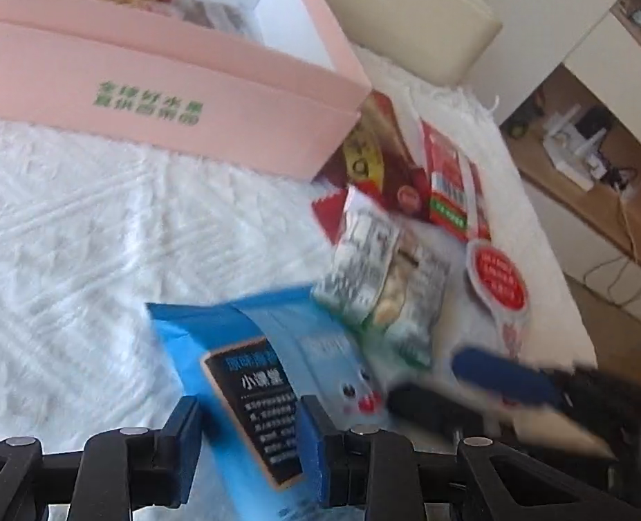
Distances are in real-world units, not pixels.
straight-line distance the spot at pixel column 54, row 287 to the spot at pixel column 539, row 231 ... 41 cm.
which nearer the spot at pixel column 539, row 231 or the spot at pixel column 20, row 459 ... The spot at pixel column 20, row 459.
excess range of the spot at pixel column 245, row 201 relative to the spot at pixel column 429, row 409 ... 7 cm.
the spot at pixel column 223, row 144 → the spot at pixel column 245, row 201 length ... 3 cm.
